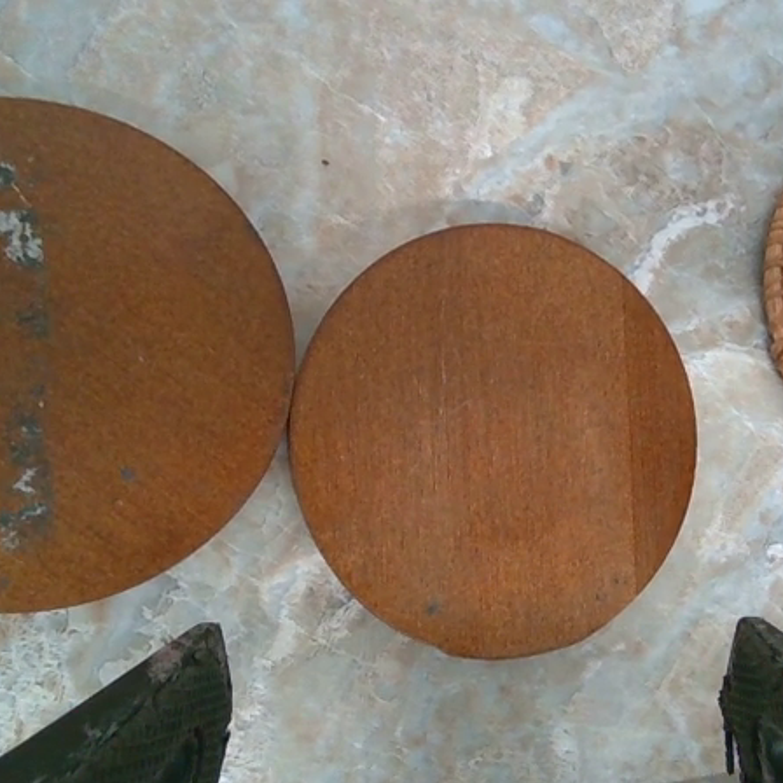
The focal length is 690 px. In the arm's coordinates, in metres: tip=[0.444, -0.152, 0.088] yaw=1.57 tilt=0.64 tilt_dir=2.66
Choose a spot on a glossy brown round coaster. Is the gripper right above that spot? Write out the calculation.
Glossy brown round coaster: at (103, 350)
Going straight down, the gripper lands at: (380, 584)
Error right in the image ≈ -0.061 m
Error up in the image ≈ 0.053 m
Image right, in the arm's axes = (cos(yaw), sin(yaw)) = (cos(1.57), sin(1.57)) = (0.001, 1.000)
Image up, in the arm's axes = (-sin(yaw), cos(yaw)) = (-1.000, 0.001)
Move = error right * image right + error up * image up = -0.061 * (0.001, 1.000) + 0.053 * (-1.000, 0.001) = (-0.053, -0.061) m
New position = tip + move = (0.444, -0.152) + (-0.053, -0.061) = (0.391, -0.213) m
Length of the move = sqrt((-0.053)^2 + (-0.061)^2) = 0.081 m
Lined up (within 0.02 m)? 0.081 >= 0.02, so no
